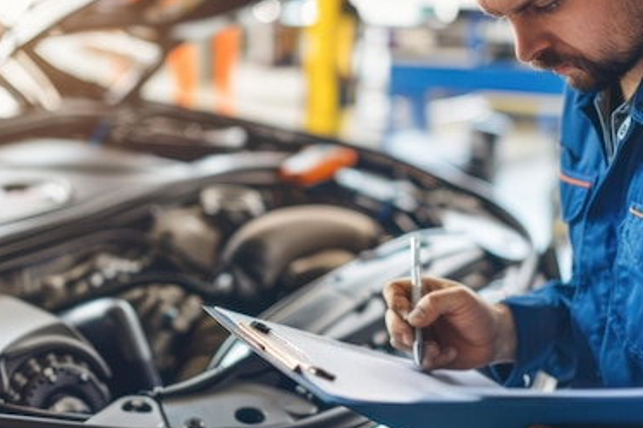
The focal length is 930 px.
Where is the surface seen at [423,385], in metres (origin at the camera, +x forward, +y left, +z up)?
(0.94, -0.10, -0.17)

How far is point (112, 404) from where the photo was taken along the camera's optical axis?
1.28m

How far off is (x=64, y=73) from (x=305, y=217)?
1089mm

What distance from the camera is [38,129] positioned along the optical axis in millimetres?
2298

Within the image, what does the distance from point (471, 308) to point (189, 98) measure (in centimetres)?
673

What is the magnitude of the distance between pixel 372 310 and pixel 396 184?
84 centimetres

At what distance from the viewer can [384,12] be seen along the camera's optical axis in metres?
10.2

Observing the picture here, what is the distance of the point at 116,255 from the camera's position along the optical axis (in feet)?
6.09

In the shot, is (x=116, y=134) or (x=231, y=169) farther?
(x=116, y=134)

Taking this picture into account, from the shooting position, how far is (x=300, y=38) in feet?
40.8

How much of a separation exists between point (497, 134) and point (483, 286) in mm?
2169

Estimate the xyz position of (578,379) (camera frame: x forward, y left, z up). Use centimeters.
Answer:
(132, -36, -23)

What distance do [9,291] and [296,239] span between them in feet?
2.02

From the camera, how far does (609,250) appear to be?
121 cm

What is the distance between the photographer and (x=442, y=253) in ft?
6.24

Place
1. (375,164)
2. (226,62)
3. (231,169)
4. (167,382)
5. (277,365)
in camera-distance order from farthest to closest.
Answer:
(226,62) → (375,164) → (231,169) → (167,382) → (277,365)

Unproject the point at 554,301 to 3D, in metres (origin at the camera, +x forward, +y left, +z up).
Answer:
(1.35, -0.34, -0.13)

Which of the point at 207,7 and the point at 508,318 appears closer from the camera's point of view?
the point at 508,318

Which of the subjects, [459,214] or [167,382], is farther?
[459,214]

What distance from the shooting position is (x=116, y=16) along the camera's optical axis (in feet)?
8.13

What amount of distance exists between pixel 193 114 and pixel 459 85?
473cm

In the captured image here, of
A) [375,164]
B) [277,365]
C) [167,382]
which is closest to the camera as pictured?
[277,365]

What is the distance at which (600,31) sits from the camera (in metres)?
1.04
